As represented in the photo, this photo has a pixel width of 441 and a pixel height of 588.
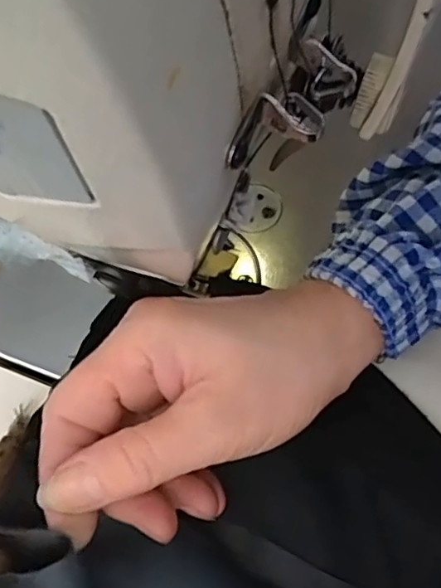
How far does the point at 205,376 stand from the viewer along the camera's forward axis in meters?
0.20

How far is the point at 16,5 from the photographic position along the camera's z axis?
0.10 metres

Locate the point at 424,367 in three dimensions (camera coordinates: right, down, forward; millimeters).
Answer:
(95, 35, 269)

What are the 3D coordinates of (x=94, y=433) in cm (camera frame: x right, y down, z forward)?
(-4.3, 4.9, 20.3)

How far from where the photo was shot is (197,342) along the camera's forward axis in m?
0.20

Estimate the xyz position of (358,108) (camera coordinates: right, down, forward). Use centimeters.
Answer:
(4.0, -5.1, 17.4)

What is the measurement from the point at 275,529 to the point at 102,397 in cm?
9.5

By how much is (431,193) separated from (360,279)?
0.04 m

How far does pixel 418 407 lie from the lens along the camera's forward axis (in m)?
0.26

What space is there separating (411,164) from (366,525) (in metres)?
0.15

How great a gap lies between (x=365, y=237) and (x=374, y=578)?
0.14m

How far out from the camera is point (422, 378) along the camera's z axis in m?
0.27

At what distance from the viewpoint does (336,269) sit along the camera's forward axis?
0.743 feet

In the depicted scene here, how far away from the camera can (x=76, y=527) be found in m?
0.20

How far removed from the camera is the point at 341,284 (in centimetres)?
22.2

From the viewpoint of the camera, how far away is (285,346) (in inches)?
8.17
